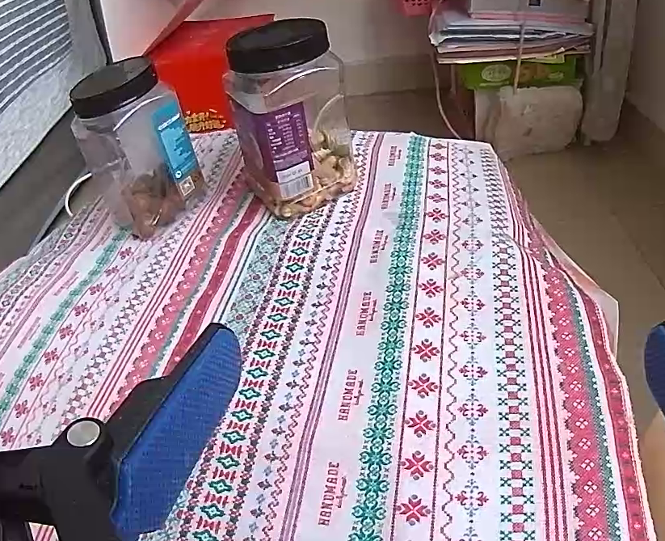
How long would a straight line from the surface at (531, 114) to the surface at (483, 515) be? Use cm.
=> 83.8
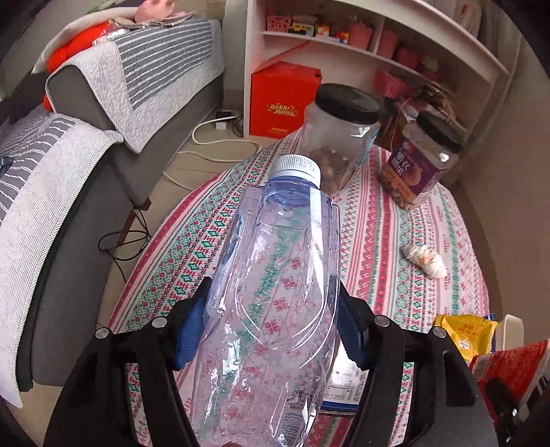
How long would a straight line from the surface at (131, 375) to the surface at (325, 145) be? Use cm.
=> 39.6
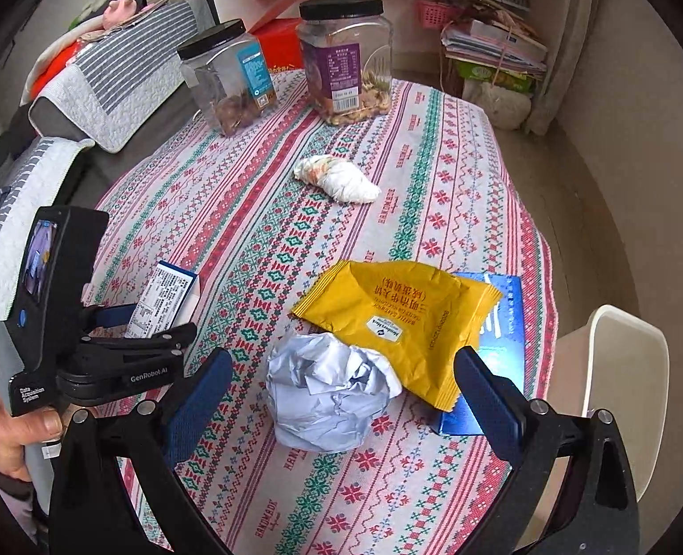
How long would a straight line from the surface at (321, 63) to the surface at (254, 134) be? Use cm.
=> 13.4
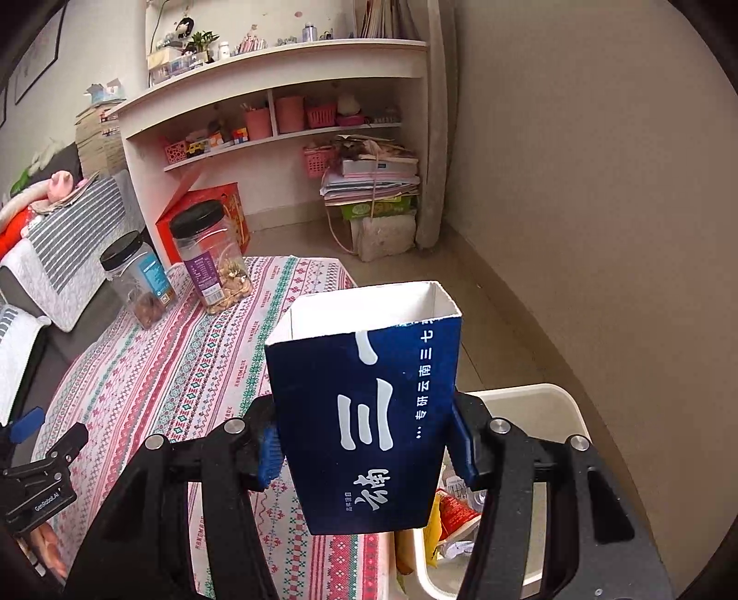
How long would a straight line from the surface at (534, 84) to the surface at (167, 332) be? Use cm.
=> 90.2
